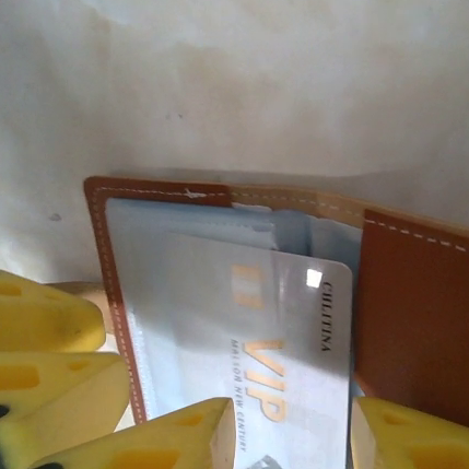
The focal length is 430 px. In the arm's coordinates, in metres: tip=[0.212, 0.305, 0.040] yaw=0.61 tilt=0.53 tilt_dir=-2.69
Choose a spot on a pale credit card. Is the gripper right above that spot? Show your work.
Pale credit card: pixel (291, 316)
Going straight down, the gripper lands at: (324, 379)
Offset right in the image ≈ -0.009 m
Offset up in the image ≈ 0.015 m
Image right, in the arm's axes = (cos(yaw), sin(yaw)) = (cos(0.61), sin(0.61)) = (0.820, 0.573)
Image up, in the arm's axes = (-sin(yaw), cos(yaw)) = (-0.573, 0.820)
Move = offset right × image right + offset up × image up = -0.009 × (0.820, 0.573) + 0.015 × (-0.573, 0.820) = (-0.016, 0.007) m
Target = tip + move = (0.212, 0.305) + (-0.016, 0.007) = (0.196, 0.312) m
Distance to move = √((-0.016)² + 0.007²) = 0.017 m
Lined up (within 0.02 m)? 0.017 < 0.02, so yes
